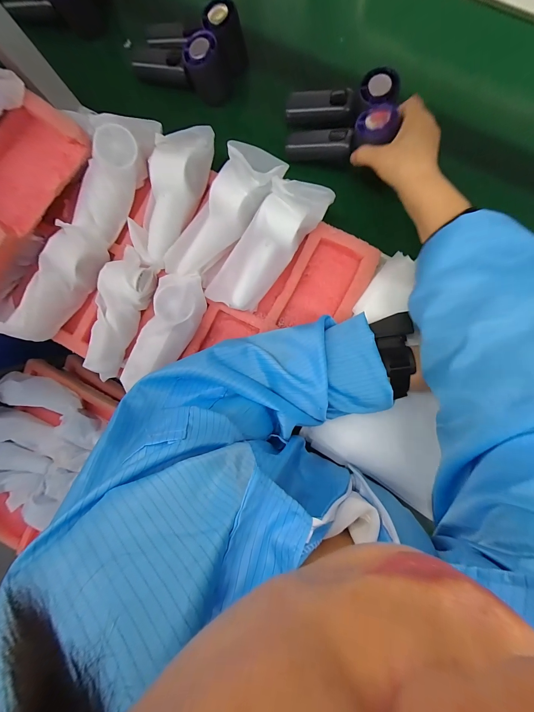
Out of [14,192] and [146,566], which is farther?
[14,192]

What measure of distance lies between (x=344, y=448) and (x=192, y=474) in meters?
0.25

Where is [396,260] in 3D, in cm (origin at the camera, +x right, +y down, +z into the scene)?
(18.4, -13.4, 38.2)

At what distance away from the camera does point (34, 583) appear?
0.419ft

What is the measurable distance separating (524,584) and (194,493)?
0.18 metres

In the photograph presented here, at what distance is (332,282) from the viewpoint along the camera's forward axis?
390mm

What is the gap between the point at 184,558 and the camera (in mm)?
140

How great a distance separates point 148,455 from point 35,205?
1.229ft

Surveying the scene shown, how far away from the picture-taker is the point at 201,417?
21.7cm

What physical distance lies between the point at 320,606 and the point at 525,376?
9.18 inches

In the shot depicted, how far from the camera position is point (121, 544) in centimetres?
14.0

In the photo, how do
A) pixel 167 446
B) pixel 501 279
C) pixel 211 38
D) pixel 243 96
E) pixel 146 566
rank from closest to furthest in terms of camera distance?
pixel 146 566, pixel 167 446, pixel 501 279, pixel 211 38, pixel 243 96

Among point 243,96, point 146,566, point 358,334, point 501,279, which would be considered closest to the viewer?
point 146,566

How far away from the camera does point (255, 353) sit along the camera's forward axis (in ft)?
0.98

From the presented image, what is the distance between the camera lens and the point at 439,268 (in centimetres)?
27.6

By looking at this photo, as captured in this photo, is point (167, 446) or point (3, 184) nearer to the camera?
point (167, 446)

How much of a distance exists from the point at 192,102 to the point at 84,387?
0.55 metres

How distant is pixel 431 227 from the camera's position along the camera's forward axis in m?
0.30

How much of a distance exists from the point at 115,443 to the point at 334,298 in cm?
32.1

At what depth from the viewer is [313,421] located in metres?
0.33

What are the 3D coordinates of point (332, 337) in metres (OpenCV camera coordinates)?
(0.079, -0.023, 0.325)

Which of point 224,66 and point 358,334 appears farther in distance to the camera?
point 224,66

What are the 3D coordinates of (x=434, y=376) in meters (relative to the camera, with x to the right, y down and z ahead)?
(0.170, 0.020, 0.274)
